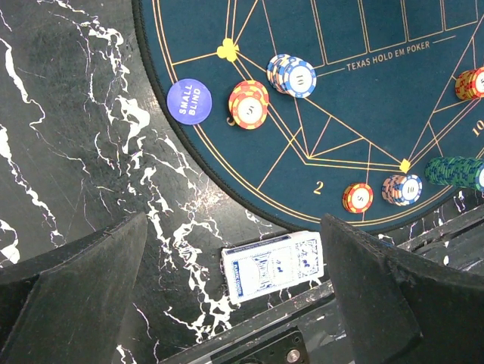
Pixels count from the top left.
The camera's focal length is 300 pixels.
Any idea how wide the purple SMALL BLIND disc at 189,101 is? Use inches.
1.9 in

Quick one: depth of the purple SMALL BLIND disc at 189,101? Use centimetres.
31.5 cm

